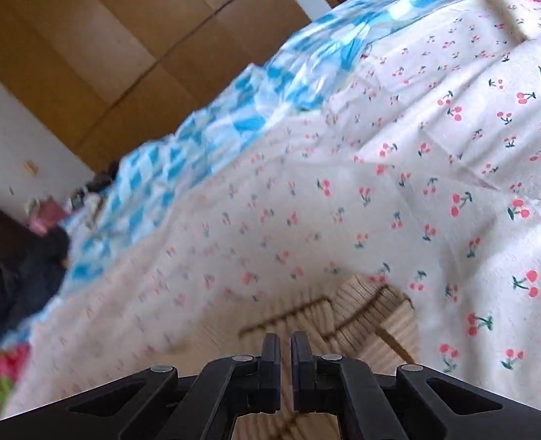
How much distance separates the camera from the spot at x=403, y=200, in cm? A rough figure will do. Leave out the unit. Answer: 26
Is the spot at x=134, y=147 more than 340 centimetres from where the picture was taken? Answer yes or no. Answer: No
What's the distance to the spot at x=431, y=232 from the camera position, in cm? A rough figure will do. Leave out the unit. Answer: 23
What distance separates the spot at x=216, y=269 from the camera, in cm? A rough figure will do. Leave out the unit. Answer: 40
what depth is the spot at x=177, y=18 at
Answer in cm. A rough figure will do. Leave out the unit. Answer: 192
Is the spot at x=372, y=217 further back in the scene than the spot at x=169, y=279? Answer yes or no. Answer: No
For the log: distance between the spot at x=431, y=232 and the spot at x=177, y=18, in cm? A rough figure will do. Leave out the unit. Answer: 218
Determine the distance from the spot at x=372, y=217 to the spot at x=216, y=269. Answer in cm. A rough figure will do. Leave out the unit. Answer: 18
